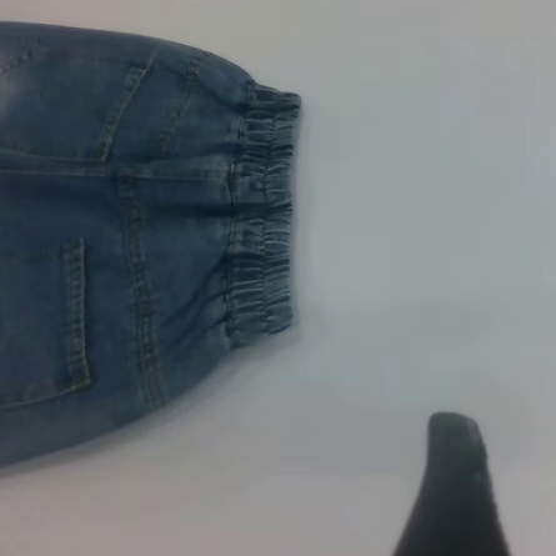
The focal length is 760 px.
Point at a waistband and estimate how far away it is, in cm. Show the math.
Location: (263, 213)
Endpoints: (232, 214), (292, 216)
Apparent size = √((292 − 232)² + (216 − 214)²) = 60 px
Actual size ≈ 4.1 cm
Depth = focal length × actual size ÷ apparent size = 760 × 4.1 ÷ 60 = 51.9 cm
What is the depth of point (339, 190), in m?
0.546
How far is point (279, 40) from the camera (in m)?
0.640
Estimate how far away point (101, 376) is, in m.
0.454
